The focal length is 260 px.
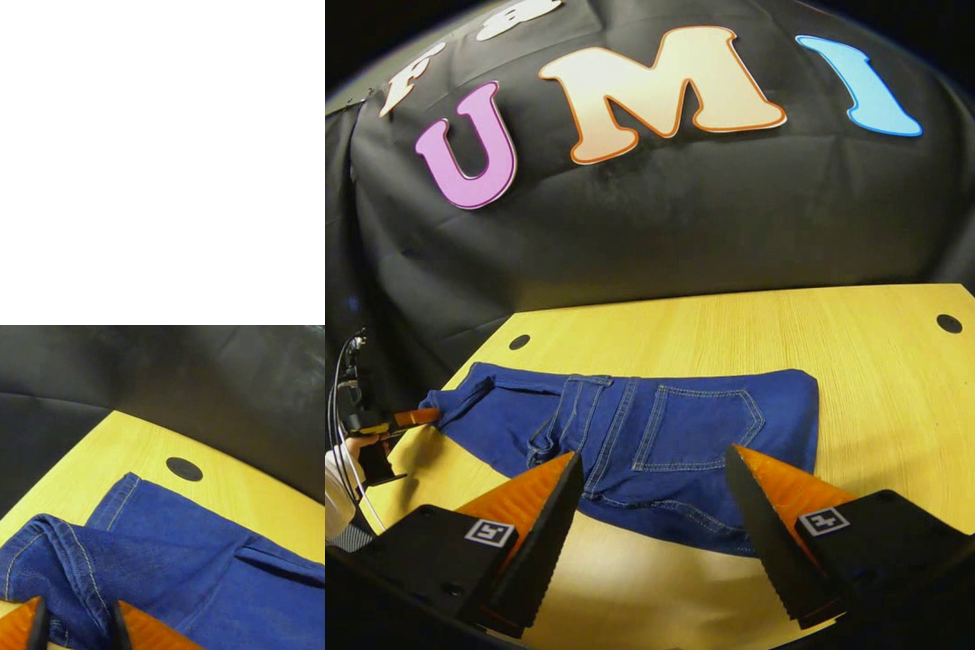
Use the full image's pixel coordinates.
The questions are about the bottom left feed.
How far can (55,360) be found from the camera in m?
0.412

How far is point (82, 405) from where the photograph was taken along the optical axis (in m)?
0.470

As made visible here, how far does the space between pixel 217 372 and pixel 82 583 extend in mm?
416

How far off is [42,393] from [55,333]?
146 millimetres

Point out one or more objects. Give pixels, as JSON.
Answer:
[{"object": "jeans", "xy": [215, 586]}]

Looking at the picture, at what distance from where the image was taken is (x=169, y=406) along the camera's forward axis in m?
0.457

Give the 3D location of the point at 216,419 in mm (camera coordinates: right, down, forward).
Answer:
(104, -140, 459)

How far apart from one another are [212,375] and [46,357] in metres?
0.309

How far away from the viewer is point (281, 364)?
0.364m

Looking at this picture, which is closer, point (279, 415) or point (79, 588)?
point (79, 588)

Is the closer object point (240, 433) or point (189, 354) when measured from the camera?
point (189, 354)

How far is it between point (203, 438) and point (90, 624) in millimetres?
435

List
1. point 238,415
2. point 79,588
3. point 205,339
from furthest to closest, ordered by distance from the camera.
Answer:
point 238,415 > point 205,339 > point 79,588

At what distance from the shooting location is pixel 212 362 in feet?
1.281

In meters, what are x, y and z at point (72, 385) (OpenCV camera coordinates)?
(-0.160, -0.228, 0.445)

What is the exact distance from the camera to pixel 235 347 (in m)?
0.364

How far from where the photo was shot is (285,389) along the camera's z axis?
1.286 ft

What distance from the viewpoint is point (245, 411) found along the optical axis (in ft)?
1.431
